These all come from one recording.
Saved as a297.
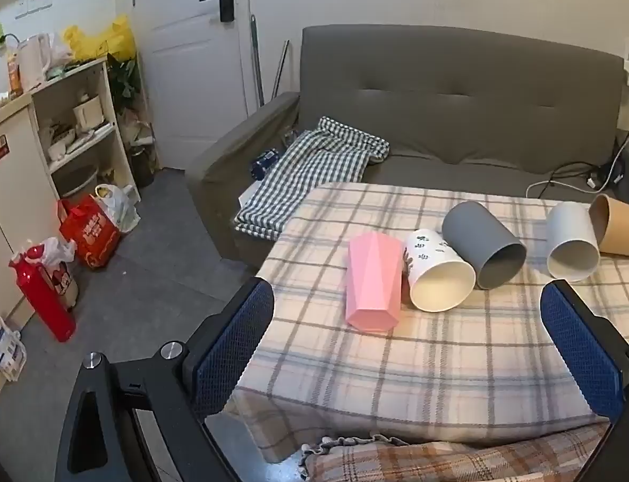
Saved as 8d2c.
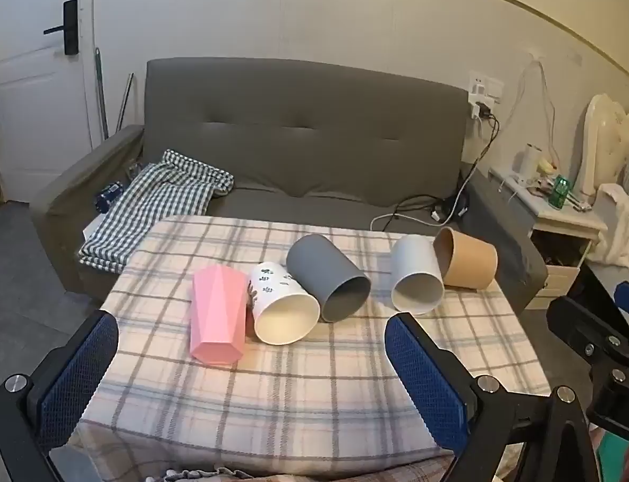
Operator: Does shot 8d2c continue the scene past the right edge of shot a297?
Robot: Yes
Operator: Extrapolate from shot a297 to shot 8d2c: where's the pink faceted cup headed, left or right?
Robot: Left
